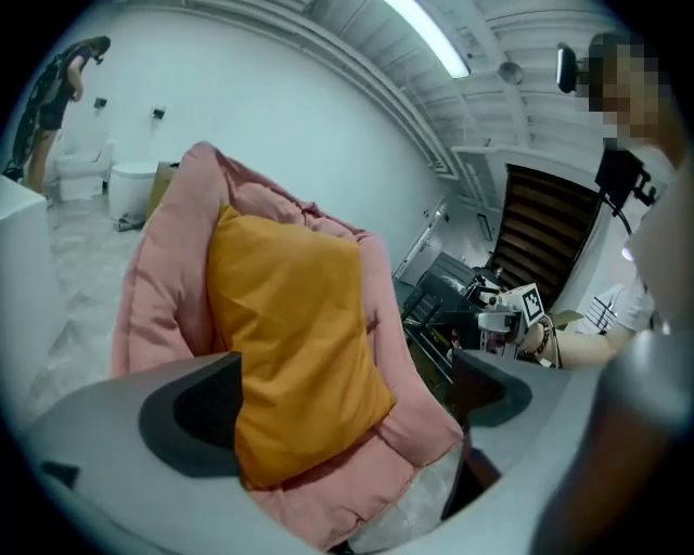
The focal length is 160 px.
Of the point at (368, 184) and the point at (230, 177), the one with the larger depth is the point at (368, 184).
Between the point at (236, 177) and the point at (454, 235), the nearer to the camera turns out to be the point at (236, 177).
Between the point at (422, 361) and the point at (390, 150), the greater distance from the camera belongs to the point at (390, 150).
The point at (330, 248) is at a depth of 1.1 feet.
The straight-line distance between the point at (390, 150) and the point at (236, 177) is 8.5 feet.
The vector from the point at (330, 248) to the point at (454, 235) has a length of 14.6 feet.
